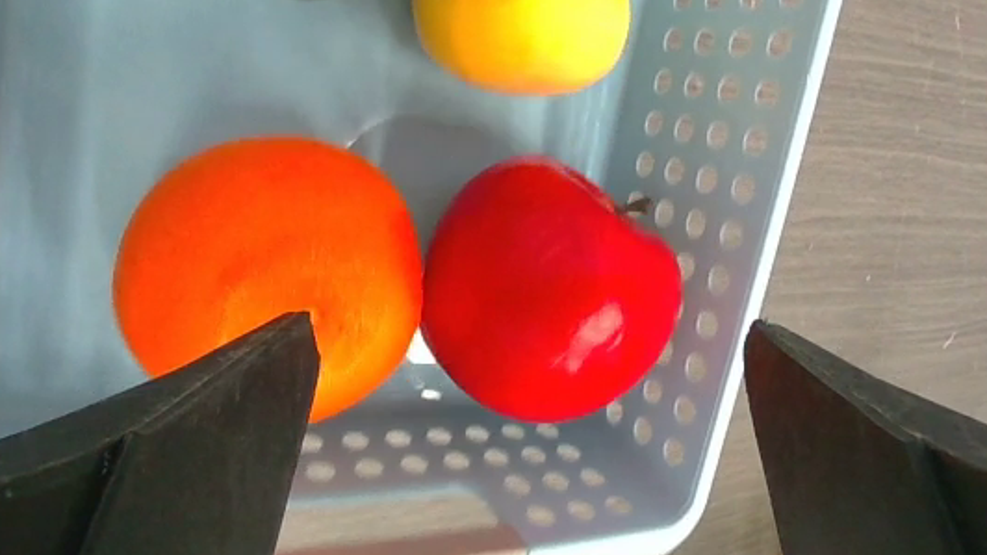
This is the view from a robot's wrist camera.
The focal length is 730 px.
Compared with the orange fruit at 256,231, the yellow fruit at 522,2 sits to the right in the photo.
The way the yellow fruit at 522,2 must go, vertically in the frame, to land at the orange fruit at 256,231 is down.
